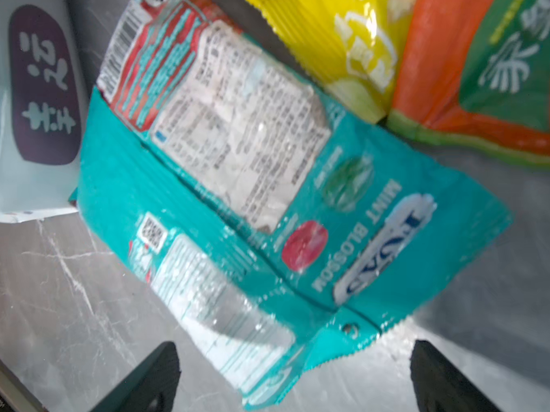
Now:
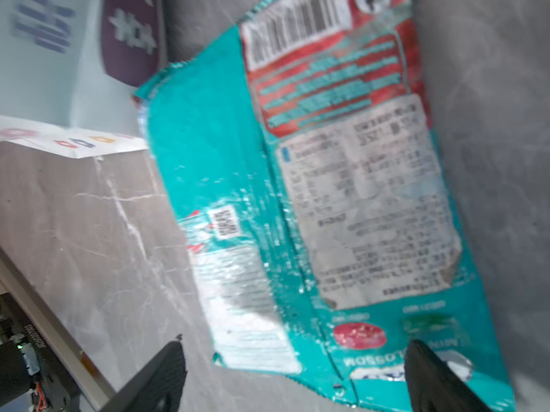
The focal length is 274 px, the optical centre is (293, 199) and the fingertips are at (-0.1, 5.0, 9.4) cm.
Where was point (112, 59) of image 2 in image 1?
[29, 146]
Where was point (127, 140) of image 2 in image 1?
[61, 209]
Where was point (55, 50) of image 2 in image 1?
out of view
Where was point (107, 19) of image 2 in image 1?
[20, 114]
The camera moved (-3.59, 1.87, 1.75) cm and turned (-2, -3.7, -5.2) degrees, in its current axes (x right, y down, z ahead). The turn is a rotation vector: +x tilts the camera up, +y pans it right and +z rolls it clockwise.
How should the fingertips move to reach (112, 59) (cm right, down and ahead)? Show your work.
In image 1: (29, 146)
Lens distortion: small
With the camera's turn undone = (29, 146) rotated by (2, 3.7, 5.2) degrees = (65, 117)
Shift in y = 117 - 59 = 58 px
Pixels from centre = 117 - 199 = -82 px
Depth = (focal length * move down - pixels from centre * move ahead) / shift = (274 * 1.87 - (-82) * 1.75) / 58 = (512.38 - (-143.5)) / 58 = 655.88 / 58 = 11.3 cm
Right of the camera: about -7.5 cm
Down from the camera: about -5.4 cm
Offset = (right, down, depth) - fingertips = (-7.5, -5.4, 11.3) - (-0.1, 5.0, 9.4) = (-7.4, -10.4, 1.9) cm
Between the fingers? no
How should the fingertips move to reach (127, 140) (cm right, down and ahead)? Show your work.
In image 1: (61, 209)
Lens distortion: small, but non-square pixels can throw off triangulation
Depth: about 15.1 cm
Right of the camera: about -9.2 cm
Down from the camera: about -3.0 cm
Offset = (right, down, depth) - fingertips = (-9.2, -3.0, 15.1) - (-0.1, 5.0, 9.4) = (-9.1, -8.0, 5.7) cm
Between the fingers? no
